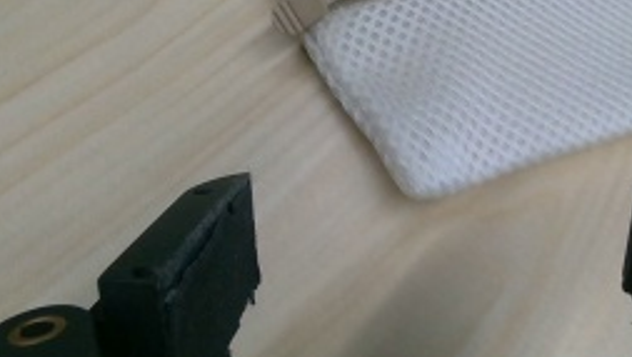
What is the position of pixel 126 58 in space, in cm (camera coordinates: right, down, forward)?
(-5.6, -3.6, 17.2)

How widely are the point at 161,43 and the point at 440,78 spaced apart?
8.6 centimetres

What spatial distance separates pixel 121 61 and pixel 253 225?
9.3 centimetres

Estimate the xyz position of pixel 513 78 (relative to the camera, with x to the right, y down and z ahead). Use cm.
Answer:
(6.0, -3.0, 15.7)

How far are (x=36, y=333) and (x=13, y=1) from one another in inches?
5.72

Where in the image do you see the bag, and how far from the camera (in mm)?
(563, 36), 165 mm

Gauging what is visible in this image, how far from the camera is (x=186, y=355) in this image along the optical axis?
7.3 centimetres

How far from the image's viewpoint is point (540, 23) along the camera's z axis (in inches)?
6.55

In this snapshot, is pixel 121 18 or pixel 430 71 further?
pixel 121 18

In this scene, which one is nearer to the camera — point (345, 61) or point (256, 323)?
point (256, 323)

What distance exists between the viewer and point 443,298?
13.9 centimetres

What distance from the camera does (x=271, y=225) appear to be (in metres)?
0.148

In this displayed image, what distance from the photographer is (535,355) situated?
0.432ft

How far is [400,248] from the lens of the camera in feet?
0.475

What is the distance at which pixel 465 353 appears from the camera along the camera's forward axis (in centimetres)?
13.3

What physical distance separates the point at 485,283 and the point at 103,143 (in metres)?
0.111

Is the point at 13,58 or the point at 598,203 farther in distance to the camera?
the point at 13,58

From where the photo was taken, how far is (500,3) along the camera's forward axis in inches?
6.61
